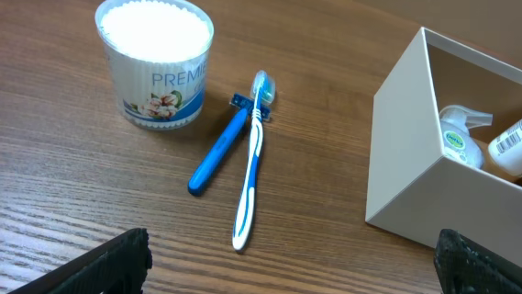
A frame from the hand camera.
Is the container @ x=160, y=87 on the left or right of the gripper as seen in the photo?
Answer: left
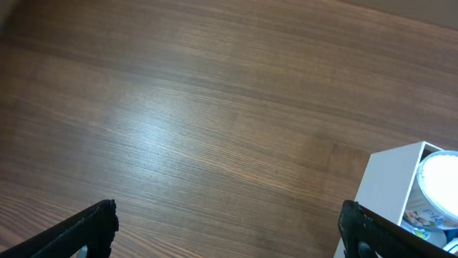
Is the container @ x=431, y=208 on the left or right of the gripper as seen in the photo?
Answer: right
